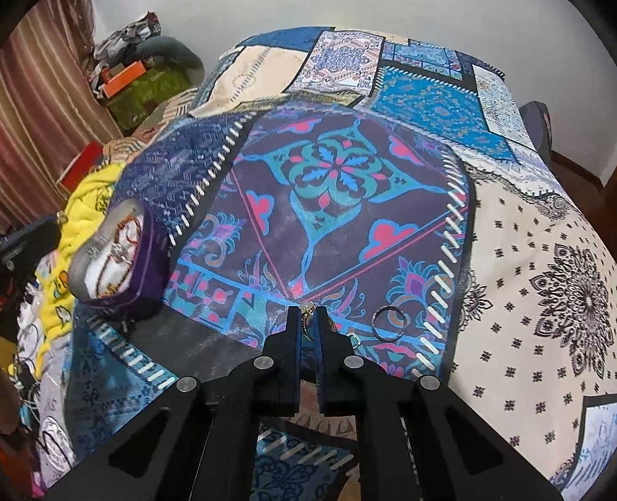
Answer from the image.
What's the length of the vector from pixel (258, 359) to pixel (138, 113) in centimeters? No need to be exact. Just the number.
170

Under 32 centimeters from the camera, pixel (298, 127)? Reply YES or NO.
YES.

Is pixel (360, 119) nearer to the camera than pixel (258, 359), or the other way round?
pixel (258, 359)

